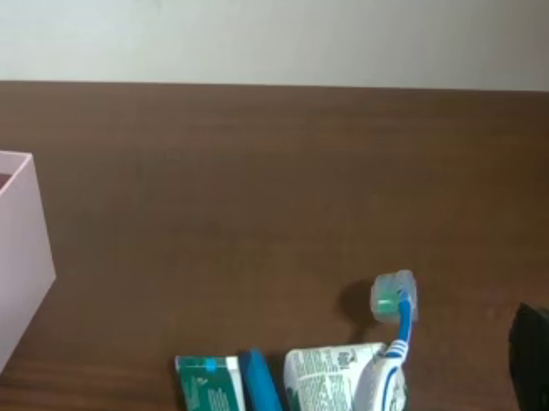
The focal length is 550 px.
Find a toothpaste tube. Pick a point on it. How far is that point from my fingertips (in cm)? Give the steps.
Where the fingertips would meet: pixel (205, 346), depth ~ 9.5 cm
Toothpaste tube: pixel (209, 374), depth ~ 27.6 cm
Forward = object depth - fingertip depth = 27.6 - 9.5 = 18.1 cm
Right of the fingertips ~ 0.1 cm
Down from the fingertips ~ 8.1 cm
Distance = sqrt(forward**2 + right**2 + down**2) = sqrt(18.1**2 + 0.1**2 + 8.1**2) = 19.8 cm
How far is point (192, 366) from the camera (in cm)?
28.1
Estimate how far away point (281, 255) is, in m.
0.371
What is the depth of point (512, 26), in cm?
58.4
